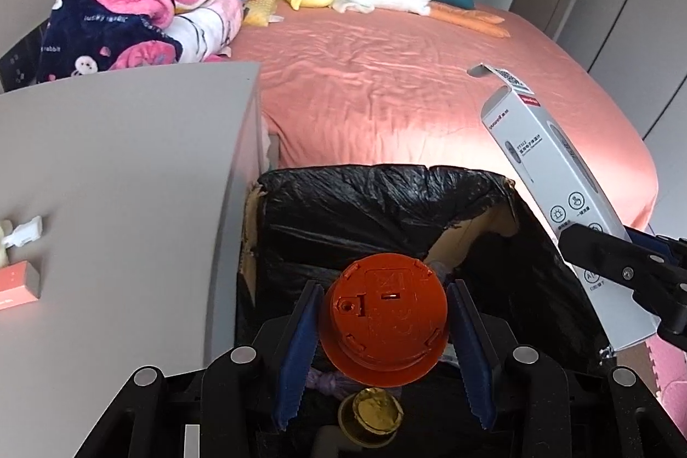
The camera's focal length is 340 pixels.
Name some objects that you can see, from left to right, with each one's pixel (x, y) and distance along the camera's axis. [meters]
- gold round lid: [376, 411]; 0.360 m
- bed: [380, 86]; 0.882 m

